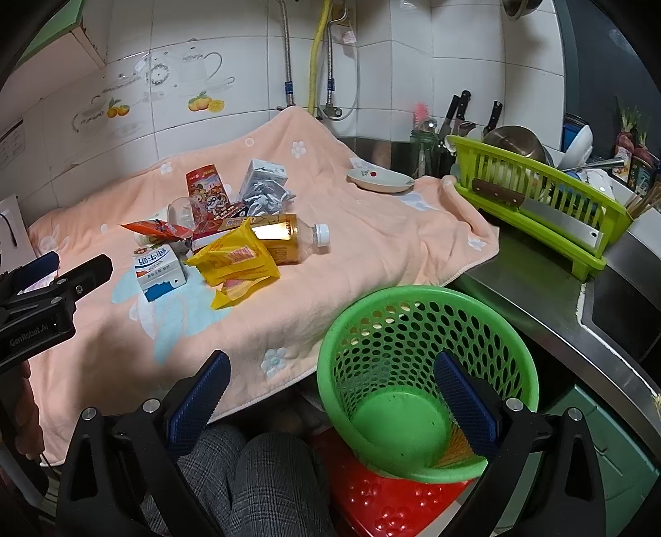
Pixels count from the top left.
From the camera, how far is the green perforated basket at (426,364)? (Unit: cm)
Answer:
41.3 centimeters
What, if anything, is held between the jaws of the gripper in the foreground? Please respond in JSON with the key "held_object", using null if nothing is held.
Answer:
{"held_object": null}
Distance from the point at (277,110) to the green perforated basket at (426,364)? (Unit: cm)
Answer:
74.4 centimeters
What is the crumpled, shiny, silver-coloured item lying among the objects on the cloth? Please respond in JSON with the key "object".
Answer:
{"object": "crumpled foil"}
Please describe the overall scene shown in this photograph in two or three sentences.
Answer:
The photograph shows a kitchen counter partly covered by a peach-coloured cloth with a floral pattern, on which a small pile of packets, cartons, a bottle and crumpled foil rests. A round green basket stands in front of the counter, and a dish rack with utensils sits to the right near a sink. Black gripper jaws with blue pads are visible in the foreground, and the wall behind is covered in white tiles.
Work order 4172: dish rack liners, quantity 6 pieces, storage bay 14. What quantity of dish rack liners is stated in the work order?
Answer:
6 pieces
